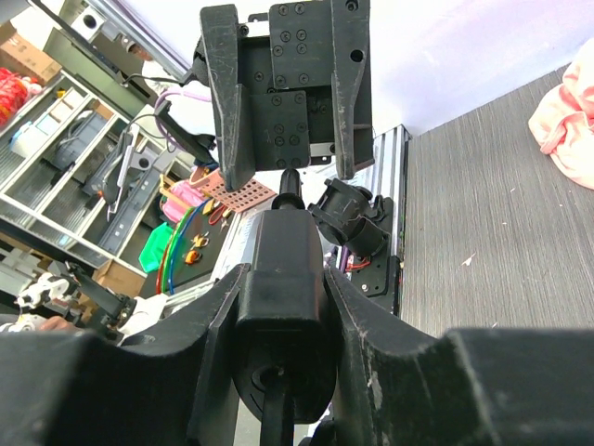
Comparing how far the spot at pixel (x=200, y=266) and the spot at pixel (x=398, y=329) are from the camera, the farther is the spot at pixel (x=200, y=266).
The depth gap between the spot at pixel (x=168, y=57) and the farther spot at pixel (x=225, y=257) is 260 millimeters.
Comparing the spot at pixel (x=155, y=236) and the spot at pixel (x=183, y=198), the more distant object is the spot at pixel (x=183, y=198).
